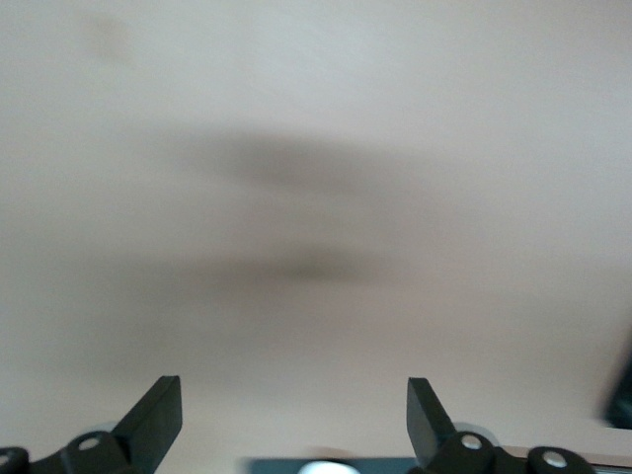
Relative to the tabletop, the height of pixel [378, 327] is 0.0 inches.
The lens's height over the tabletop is 12.4 inches.
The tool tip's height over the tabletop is 7.3 inches.
